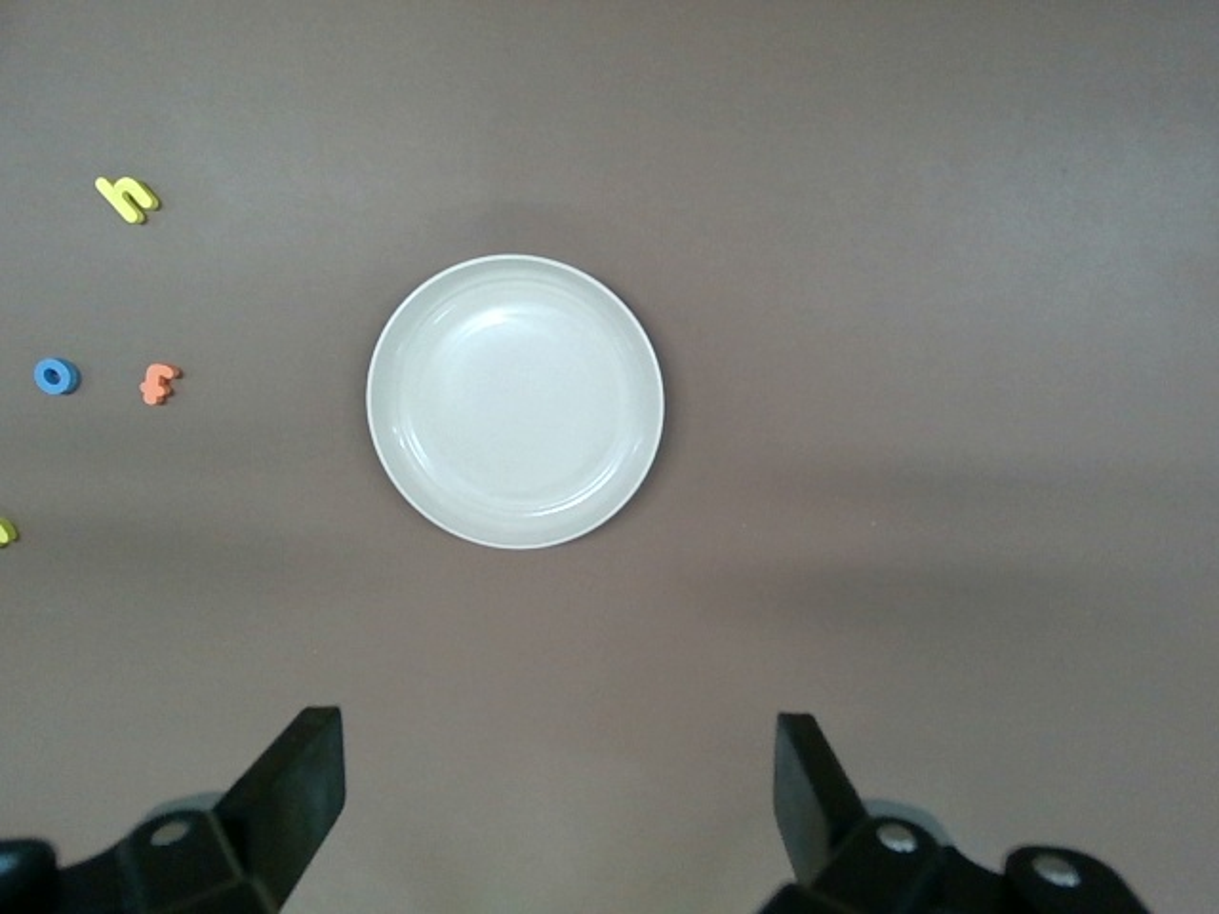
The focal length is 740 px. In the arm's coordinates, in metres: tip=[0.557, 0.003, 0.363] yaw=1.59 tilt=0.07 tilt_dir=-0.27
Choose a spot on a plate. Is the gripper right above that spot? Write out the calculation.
Plate: at (519, 389)
Where the gripper would land: (604, 450)
Error right in the image ≈ -0.058 m
Error up in the image ≈ 0.043 m
Image right, in the arm's axes = (cos(yaw), sin(yaw)) = (cos(1.59), sin(1.59)) = (-0.019, 1.000)
Image up, in the arm's axes = (-sin(yaw), cos(yaw)) = (-1.000, -0.019)
Move = error right × image right + error up × image up = -0.058 × (-0.019, 1.000) + 0.043 × (-1.000, -0.019) = (-0.042, -0.059) m
Target = tip + move = (0.557, 0.003) + (-0.042, -0.059) = (0.515, -0.056) m
Length of the move = √((-0.042)² + (-0.059)²) = 0.072 m
Lined up (within 0.02 m)? 0.072 ≥ 0.02, so no
